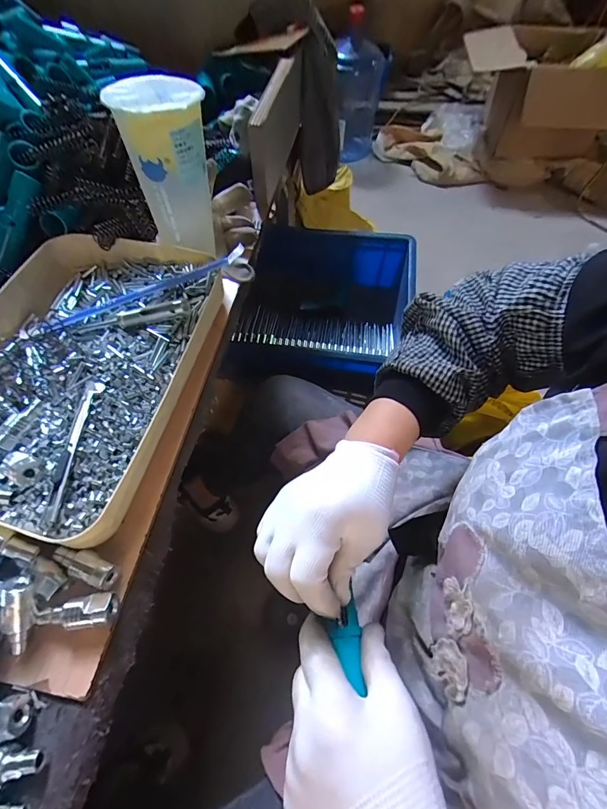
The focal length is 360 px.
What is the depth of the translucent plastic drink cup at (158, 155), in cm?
37.2
